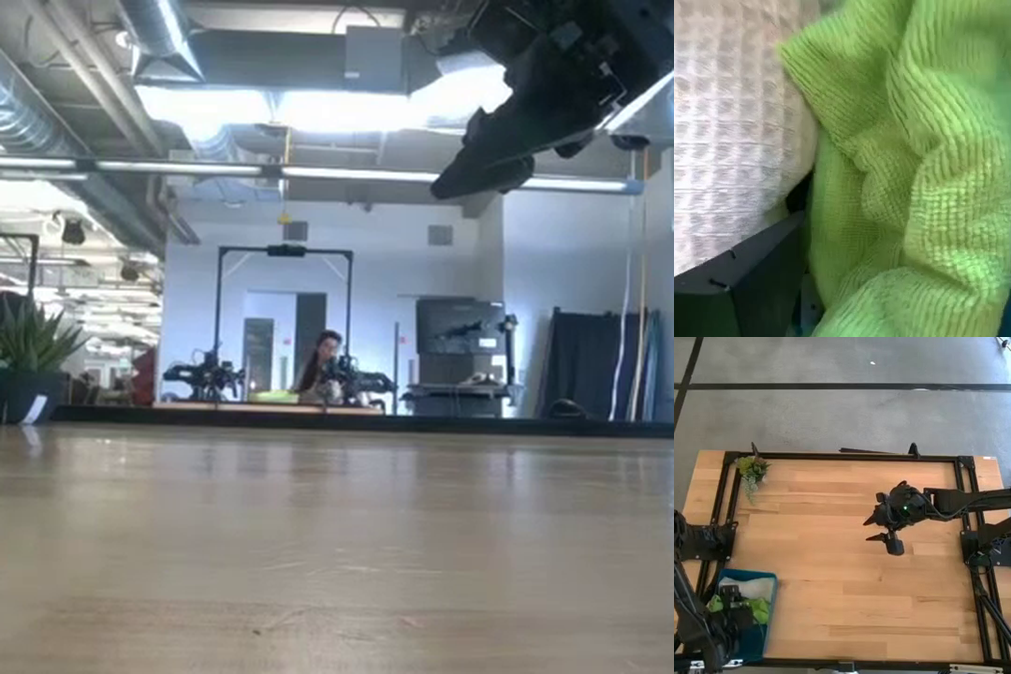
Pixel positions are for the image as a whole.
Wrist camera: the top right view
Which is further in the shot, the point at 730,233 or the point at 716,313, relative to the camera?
the point at 730,233

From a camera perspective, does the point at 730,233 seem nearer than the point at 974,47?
No

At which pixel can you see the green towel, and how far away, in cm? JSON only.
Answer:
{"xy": [930, 169], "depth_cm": 7.7}

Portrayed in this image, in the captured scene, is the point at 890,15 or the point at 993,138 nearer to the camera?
the point at 993,138

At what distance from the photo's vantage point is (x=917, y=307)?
75mm

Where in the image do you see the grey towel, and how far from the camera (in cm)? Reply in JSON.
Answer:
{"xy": [718, 121], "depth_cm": 11.6}

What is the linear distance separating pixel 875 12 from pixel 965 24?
3.2cm

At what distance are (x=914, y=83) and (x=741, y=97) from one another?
0.067m

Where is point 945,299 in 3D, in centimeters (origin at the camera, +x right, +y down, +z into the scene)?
(2.5, 3.1, 7.2)

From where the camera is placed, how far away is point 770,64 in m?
0.121

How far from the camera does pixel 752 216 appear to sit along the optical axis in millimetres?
116

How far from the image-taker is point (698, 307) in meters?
0.051

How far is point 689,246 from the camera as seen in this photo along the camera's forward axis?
11.4cm

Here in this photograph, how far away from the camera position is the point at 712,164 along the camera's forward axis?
114mm

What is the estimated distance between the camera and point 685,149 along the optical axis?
11.5 cm

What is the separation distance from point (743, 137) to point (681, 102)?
0.025m

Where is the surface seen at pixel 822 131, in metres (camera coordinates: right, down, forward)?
(-0.008, -0.015, 0.130)

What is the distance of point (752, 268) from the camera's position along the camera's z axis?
2.62 inches

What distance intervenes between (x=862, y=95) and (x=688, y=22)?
6.8cm
